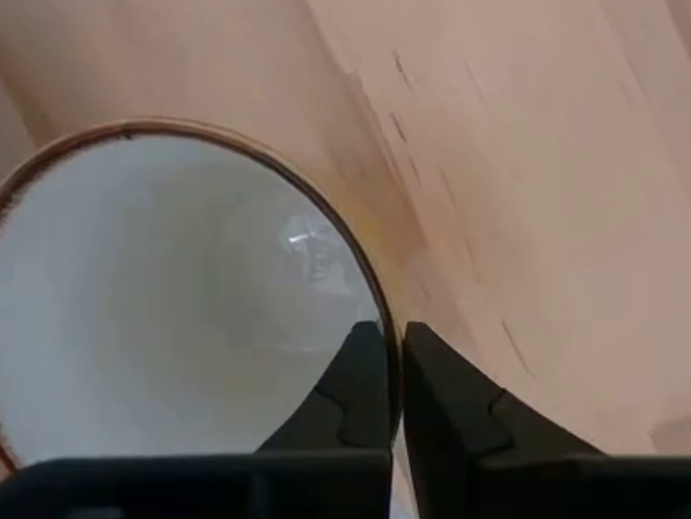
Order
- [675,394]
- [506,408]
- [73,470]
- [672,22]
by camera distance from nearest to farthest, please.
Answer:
[73,470]
[506,408]
[672,22]
[675,394]

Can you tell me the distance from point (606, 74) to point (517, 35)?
35 millimetres

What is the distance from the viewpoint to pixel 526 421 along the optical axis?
66 mm

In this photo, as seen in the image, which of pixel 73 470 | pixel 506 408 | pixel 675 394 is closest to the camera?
pixel 73 470

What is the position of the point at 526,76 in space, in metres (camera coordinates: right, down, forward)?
(0.068, -0.068, 0.196)

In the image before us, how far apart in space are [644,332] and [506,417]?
0.553 ft

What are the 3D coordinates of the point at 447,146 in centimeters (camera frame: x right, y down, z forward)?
(4.0, -4.4, 20.7)

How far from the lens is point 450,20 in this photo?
19.7 centimetres

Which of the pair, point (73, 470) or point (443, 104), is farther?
point (443, 104)

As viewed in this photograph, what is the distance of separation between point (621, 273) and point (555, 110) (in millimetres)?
67

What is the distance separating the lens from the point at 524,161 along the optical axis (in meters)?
0.202

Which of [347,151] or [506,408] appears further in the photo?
[347,151]

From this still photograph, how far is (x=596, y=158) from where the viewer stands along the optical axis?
196mm

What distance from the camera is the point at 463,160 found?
0.206m

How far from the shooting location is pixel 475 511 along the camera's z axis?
0.201 feet

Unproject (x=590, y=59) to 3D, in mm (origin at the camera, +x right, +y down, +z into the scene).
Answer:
(89, -73, 190)

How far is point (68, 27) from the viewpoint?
0.230 m

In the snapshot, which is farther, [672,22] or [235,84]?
[235,84]

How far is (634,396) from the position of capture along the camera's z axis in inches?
8.28

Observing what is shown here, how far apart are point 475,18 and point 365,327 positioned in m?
0.146

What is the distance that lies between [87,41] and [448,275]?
0.607 feet

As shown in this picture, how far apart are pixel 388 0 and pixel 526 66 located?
0.190ft

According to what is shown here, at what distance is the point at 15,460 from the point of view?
0.135 m
